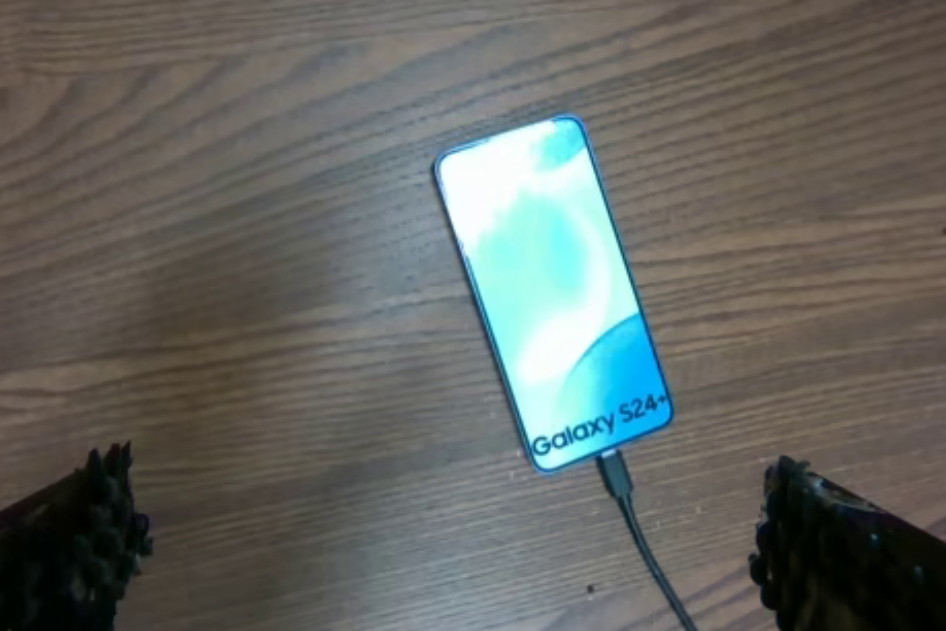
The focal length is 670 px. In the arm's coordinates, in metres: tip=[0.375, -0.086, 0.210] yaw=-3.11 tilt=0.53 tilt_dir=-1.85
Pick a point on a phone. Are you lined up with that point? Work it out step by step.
Phone: pixel (518, 178)
Spot straight below the gripper: (367, 359)
Gap right in the picture ≈ 0.069 m
Gap up in the picture ≈ 0.085 m
Picture right, in the arm's axes = (cos(yaw), sin(yaw)) = (cos(-3.11), sin(-3.11)) = (-1.000, -0.032)
Picture up, in the arm's axes = (-sin(yaw), cos(yaw)) = (0.032, -1.000)
Move = gap right × picture right + gap up × picture up = 0.069 × (-1.000, -0.032) + 0.085 × (0.032, -1.000) = (-0.066, -0.087) m
New position = tip + move = (0.375, -0.086) + (-0.066, -0.087) = (0.309, -0.173) m
Length of the move = √((-0.066)² + (-0.087)²) = 0.109 m
Lined up (within 0.02 m)? 0.109 ≥ 0.02, so no
